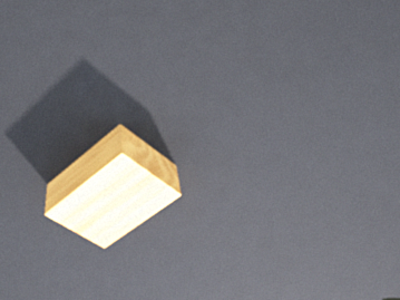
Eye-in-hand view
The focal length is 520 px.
[request] Looking at this photo, is the block seen at <112, 187> or the spot at <341, 245> farther from where the picture was taken?
[reply] It would be the spot at <341, 245>.
[request] Say which is nearer to the lens: the spot at <360, 55> or the spot at <285, 172>.
[reply] The closer one is the spot at <360, 55>.
[request] Please tell me the depth of the spot at <2, 172> as seen from the camera. No need to be exact.
[reply] Its depth is about 17 cm.
[request] What's the 3D distance the spot at <341, 245> to the block seen at <112, 187>? No need to be exact.
[reply] My estimate is 11 cm.
[request] what depth is the spot at <69, 81> at
No need to be exact.
[reply] It's roughly 15 cm from the lens.
[request] What is the distance between the spot at <360, 55> and the spot at <2, 172>, measured point to point? No need to be exact.
[reply] Around 12 cm, point to point.
[request] Find the depth of the spot at <157, 192>. No need to be exact.
[reply] 17 cm, roughly.
[request] How far back from the lens is the spot at <271, 103>? No need to be exact.
[reply] About 17 cm.
